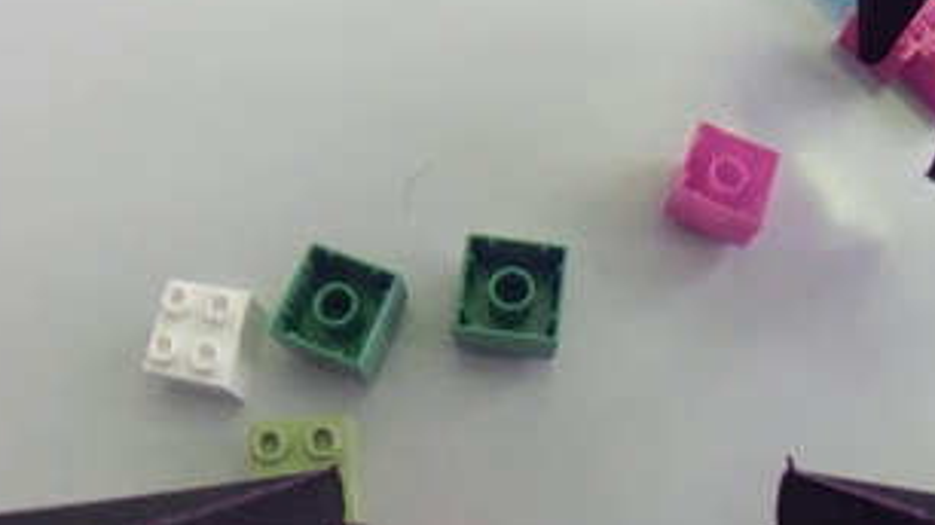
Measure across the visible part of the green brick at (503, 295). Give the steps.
Physical size ≈ 3.1 cm
Endpoints: (459, 291), (559, 301)
Size in the image = √((559 - 459)² + (301 - 291)²) = 100 px
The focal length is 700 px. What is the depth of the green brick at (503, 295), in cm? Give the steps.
Depth = focal length × physical size / size in the image = 700 × 3.1 / 100 = 21.7 cm
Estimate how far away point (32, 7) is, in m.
0.26
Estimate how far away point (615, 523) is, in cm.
20.5
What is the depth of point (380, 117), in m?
0.25
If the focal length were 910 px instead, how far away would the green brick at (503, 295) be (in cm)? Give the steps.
Depth = focal length × physical size / size in the image = 910 × 3.1 / 100 = 28.2 cm
